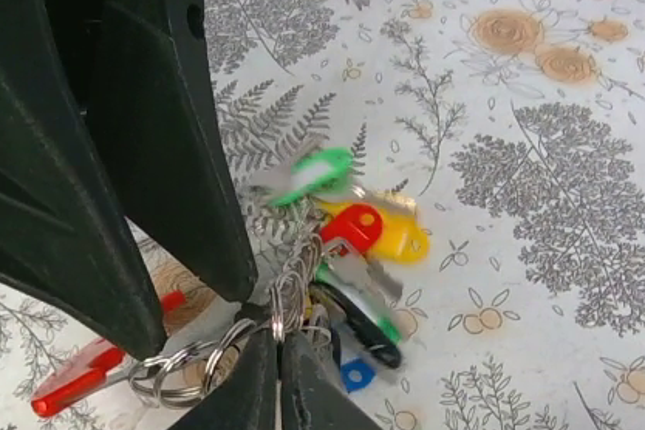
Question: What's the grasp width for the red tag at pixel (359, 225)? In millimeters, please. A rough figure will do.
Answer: ~22 millimeters.

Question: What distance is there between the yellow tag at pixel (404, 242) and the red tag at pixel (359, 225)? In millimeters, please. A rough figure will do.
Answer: ~21 millimeters.

